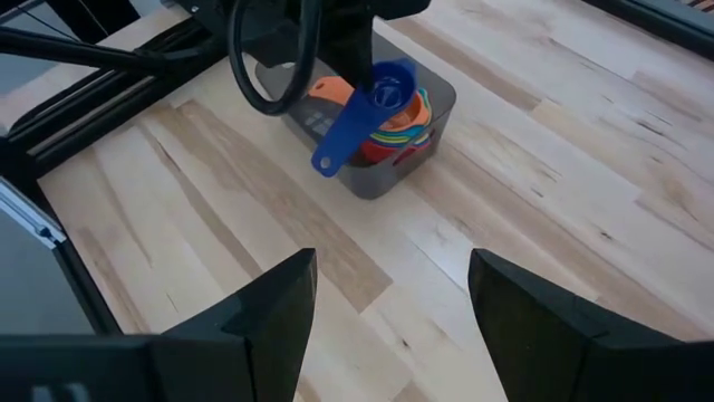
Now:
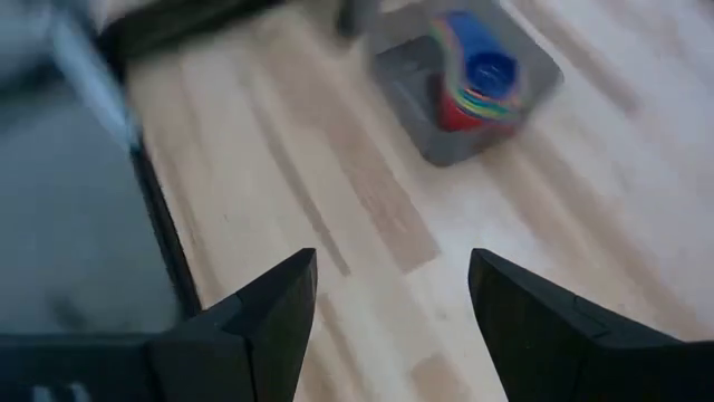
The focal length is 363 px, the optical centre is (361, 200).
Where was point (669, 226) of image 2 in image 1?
[588, 204]
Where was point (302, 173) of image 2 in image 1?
[240, 237]
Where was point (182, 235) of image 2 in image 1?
[126, 331]
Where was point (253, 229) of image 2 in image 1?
[201, 306]
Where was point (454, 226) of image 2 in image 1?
[398, 253]
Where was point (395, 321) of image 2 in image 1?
[361, 363]
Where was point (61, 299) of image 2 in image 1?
out of view
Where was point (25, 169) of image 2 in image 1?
out of view
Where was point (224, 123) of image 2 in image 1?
[152, 204]
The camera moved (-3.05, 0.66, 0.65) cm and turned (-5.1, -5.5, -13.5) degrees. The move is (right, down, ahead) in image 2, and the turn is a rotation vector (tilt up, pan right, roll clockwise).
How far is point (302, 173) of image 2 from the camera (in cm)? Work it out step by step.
Same point in image 1: (240, 237)
Lens distortion: small
Without the rotation = (240, 237) rotated by (5.1, 5.5, 13.5) degrees = (276, 180)
Shift in x = 276 - 302 = -26 px
Pixels from centre = 276 - 361 = -85 px
Depth = (focal length · move right - pixels from centre · move ahead) / shift = (363 · (-3.05) - (-85) · 0.65) / (-26) = (-1107.15 - (-55.25)) / (-26) = -1051.9 / (-26) = 40.5 cm
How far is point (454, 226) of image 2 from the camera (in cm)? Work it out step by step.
Same point in image 1: (398, 253)
Lens distortion: small
Without the rotation = (398, 253) rotated by (5.1, 5.5, 13.5) degrees = (423, 232)
Shift in x = 423 - 454 = -31 px
Pixels from centre = 423 - 361 = 62 px
Depth = (focal length · move right - pixels from centre · move ahead) / shift = (363 · (-3.05) - 62 · 0.65) / (-31) = (-1107.15 - 40.3) / (-31) = -1147.45 / (-31) = 37.0 cm
